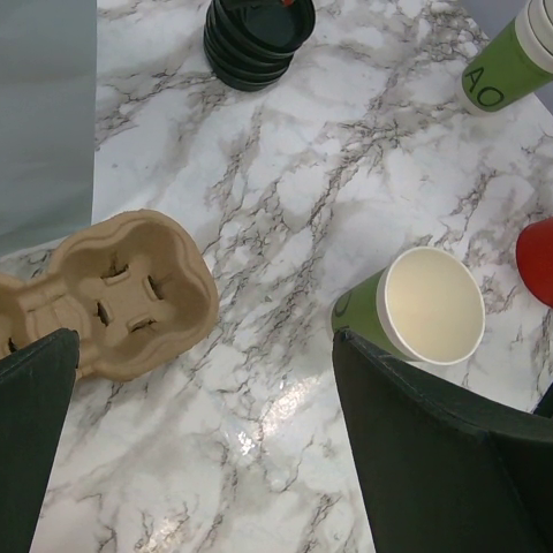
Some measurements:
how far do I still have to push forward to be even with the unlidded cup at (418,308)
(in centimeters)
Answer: In the gripper's forward direction, the gap from the tips to the unlidded cup at (418,308) measures 11.6 centimeters.
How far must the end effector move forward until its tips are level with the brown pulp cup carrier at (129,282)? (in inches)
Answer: Moving straight along its axis, the tool tip reaches the level of the brown pulp cup carrier at (129,282) after 5.5 inches.
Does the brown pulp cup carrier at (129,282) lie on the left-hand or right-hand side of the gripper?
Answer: For alignment with the brown pulp cup carrier at (129,282), the direction of travel is left.
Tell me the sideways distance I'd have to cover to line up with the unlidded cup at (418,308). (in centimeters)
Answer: Compared with the fingertips, the unlidded cup at (418,308) sits off to the side by 15.1 centimeters to the right.
